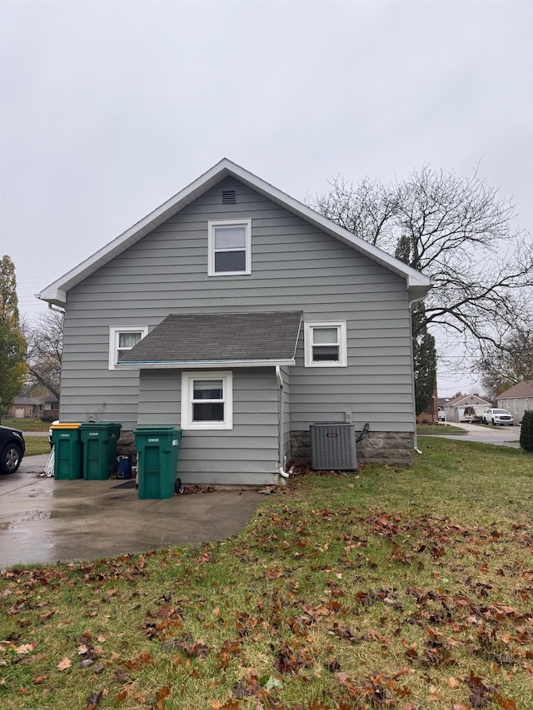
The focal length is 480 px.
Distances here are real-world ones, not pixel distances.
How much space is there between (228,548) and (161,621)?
1823 millimetres

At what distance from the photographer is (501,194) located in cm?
2061

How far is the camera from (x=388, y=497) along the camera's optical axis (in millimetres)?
7859

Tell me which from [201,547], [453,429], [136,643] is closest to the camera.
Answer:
[136,643]

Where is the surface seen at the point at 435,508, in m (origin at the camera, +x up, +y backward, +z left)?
(-2.28, -7.08, -2.51)

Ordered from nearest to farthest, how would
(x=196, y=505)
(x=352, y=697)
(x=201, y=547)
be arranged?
1. (x=352, y=697)
2. (x=201, y=547)
3. (x=196, y=505)

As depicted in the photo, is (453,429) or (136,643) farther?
(453,429)

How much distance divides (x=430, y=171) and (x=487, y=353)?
370 inches

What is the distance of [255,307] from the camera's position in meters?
11.6

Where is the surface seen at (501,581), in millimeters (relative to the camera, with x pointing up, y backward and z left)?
(-2066, -4367, -2146)

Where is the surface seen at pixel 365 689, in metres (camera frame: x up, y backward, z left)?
(-1.91, -2.73, -0.56)

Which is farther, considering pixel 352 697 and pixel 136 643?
pixel 136 643

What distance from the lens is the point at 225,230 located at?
11.9 meters

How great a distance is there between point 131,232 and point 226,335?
3.84 meters

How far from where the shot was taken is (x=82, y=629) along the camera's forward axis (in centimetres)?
348

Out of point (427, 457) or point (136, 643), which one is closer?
point (136, 643)

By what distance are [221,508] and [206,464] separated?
6.13 ft

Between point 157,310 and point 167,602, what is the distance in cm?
876

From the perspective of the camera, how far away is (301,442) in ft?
37.1

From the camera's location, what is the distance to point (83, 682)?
284 cm

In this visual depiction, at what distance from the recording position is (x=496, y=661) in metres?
3.07

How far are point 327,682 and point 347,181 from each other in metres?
25.2

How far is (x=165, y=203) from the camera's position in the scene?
1148 cm
